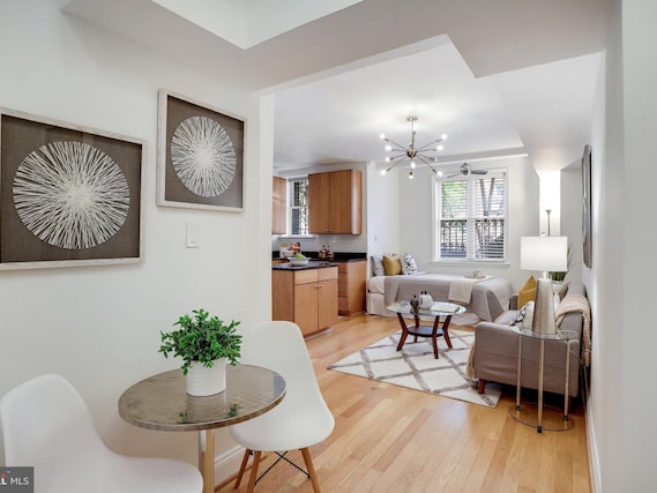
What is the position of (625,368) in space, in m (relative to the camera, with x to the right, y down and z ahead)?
(0.88, 0.36, 1.17)

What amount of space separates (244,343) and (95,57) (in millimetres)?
1489

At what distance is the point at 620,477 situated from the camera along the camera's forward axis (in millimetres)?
1213

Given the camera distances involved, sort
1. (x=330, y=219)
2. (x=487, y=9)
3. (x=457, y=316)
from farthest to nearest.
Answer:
(x=330, y=219) → (x=457, y=316) → (x=487, y=9)

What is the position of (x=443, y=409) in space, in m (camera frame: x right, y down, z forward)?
(0.86, 1.21, 2.91)

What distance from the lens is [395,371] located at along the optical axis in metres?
3.71

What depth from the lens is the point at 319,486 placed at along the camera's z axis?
1.83m

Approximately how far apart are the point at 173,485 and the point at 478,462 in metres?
1.71

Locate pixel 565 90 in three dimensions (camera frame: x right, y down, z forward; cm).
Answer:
(150, -99, 249)

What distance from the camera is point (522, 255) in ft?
10.8

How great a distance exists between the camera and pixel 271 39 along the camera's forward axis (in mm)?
1633

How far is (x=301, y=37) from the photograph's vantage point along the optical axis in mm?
1607

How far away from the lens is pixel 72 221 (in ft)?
4.75

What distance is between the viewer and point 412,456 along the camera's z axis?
2.28 meters

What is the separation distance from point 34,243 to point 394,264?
5.71 meters

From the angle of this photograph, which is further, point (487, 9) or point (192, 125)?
point (192, 125)

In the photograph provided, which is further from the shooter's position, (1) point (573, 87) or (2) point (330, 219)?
(2) point (330, 219)

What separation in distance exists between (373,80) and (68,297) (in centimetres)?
281

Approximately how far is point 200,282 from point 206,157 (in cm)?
63

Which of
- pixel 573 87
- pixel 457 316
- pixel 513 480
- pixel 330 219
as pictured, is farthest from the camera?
pixel 330 219

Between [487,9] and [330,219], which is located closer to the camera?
[487,9]

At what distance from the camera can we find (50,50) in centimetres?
139

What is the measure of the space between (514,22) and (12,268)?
1995 millimetres
